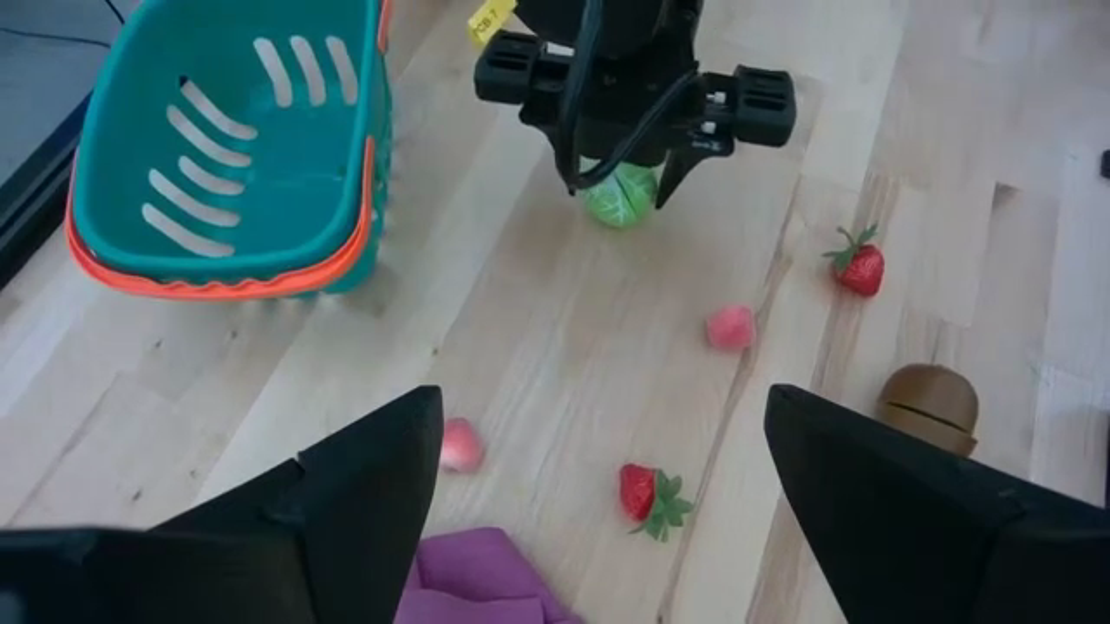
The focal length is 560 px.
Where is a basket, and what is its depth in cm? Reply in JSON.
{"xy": [229, 191], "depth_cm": 41.0}
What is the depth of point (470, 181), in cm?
42.5
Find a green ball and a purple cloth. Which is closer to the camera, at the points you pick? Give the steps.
Green ball: at (621, 198), depth ~ 37.9 cm
Purple cloth: at (476, 583), depth ~ 30.6 cm
Comparison: 30.6 < 37.9
Answer: purple cloth
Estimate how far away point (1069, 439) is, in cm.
35.3
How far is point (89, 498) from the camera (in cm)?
33.9
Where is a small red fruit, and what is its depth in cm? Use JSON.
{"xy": [857, 260], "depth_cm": 37.4}
